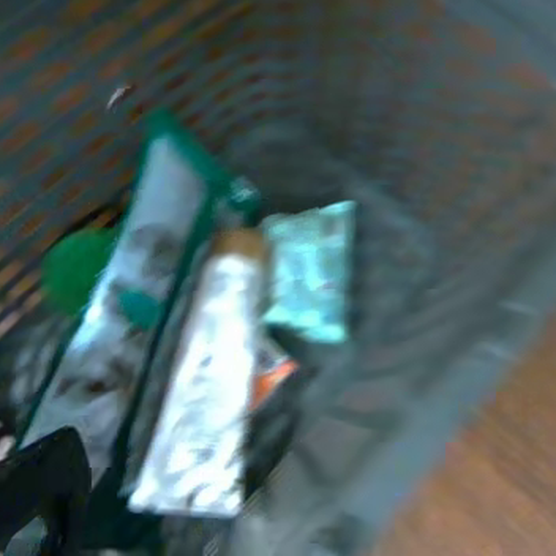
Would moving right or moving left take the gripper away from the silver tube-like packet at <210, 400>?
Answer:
Right
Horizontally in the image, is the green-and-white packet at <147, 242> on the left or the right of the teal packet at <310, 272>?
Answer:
Left
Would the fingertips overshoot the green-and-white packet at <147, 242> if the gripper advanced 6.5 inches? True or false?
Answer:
False
